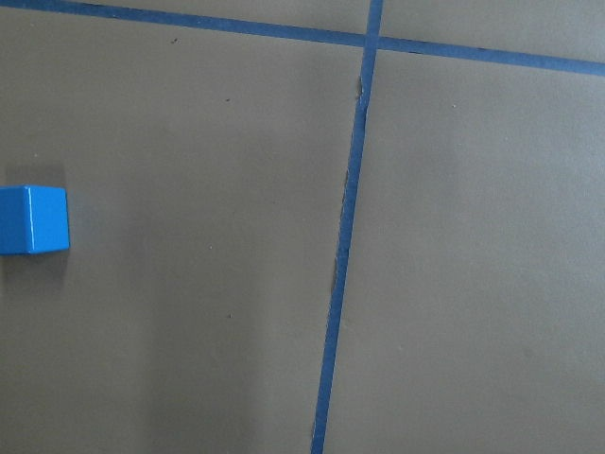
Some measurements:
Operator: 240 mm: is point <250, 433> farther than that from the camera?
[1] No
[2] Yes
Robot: [2] Yes
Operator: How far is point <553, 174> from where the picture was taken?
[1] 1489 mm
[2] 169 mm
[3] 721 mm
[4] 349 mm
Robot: [4] 349 mm
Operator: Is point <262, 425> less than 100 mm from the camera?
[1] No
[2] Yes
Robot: [1] No
